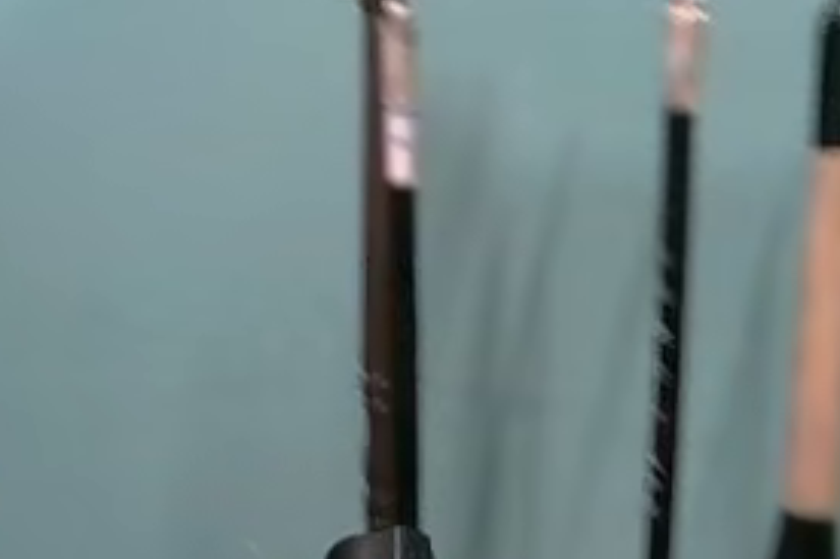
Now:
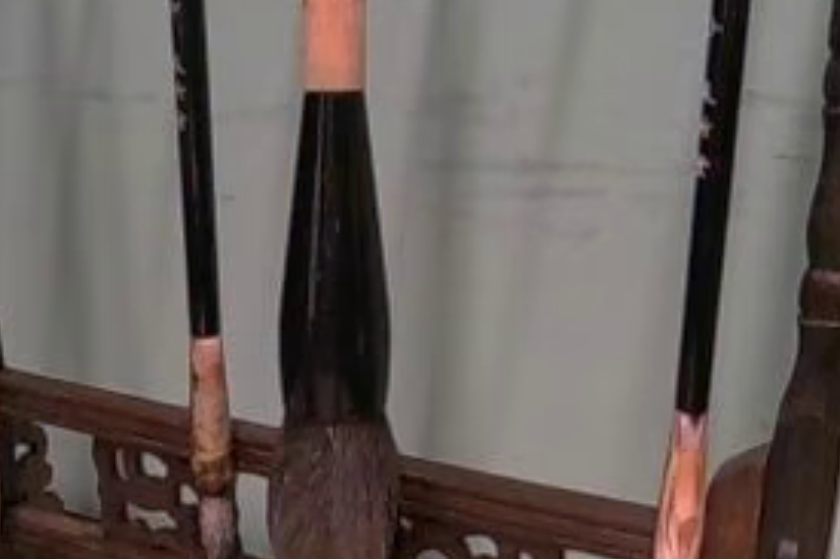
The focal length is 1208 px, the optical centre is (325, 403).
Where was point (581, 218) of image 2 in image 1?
out of view
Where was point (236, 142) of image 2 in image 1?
hidden
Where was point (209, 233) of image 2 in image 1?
out of view
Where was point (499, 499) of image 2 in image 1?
out of view
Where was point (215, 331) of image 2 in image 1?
out of view
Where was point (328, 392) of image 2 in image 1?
out of view
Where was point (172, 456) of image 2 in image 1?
out of view
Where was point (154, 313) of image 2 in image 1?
out of view
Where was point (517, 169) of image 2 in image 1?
out of view
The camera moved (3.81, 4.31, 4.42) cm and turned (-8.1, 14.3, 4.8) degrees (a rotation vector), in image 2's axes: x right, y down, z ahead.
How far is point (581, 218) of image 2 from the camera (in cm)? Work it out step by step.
Same point in image 1: out of view, so can't triangulate
Depth ≈ 36.7 cm
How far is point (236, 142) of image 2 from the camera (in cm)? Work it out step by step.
Same point in image 1: hidden, so can't triangulate
Depth ≈ 41.3 cm
